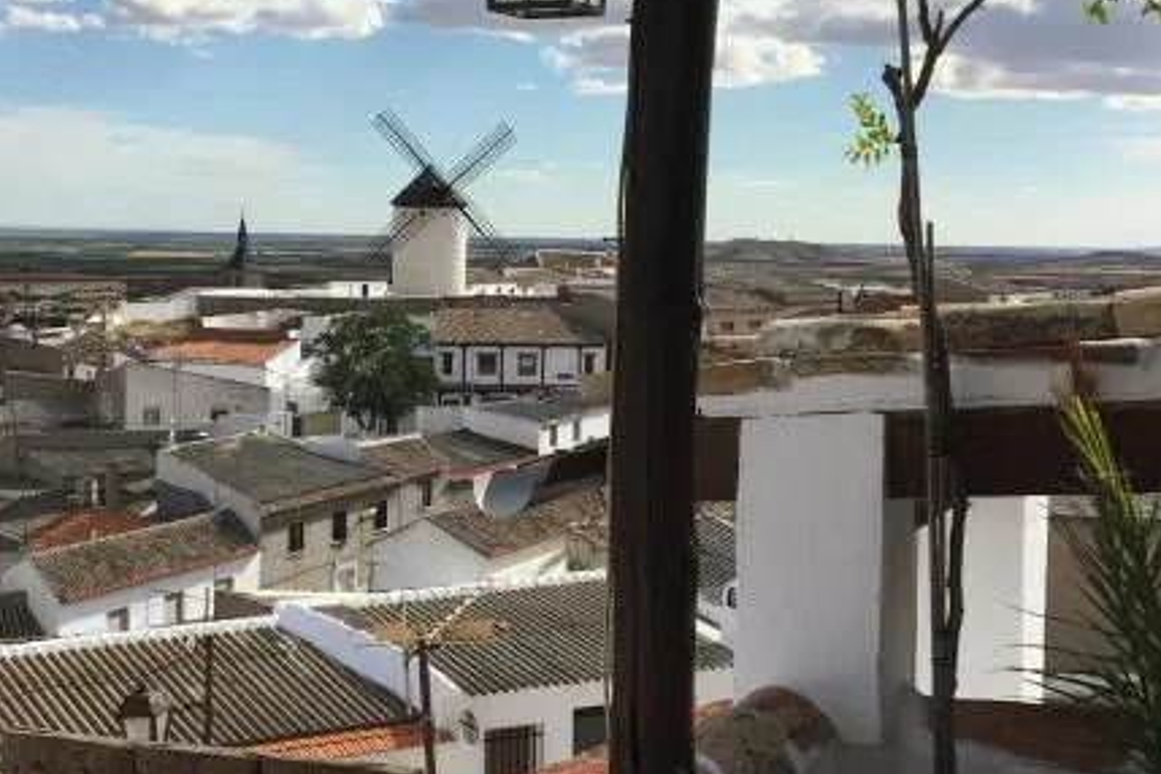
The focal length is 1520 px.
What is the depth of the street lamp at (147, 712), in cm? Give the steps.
Opposite edges: (141, 681), (141, 743)
True span ~ 21.2 cm
Apparent span = 743 - 681 = 62 px
Distance = focal length * true span / apparent span = 1520 * 21.2 / 62 = 519.7 cm
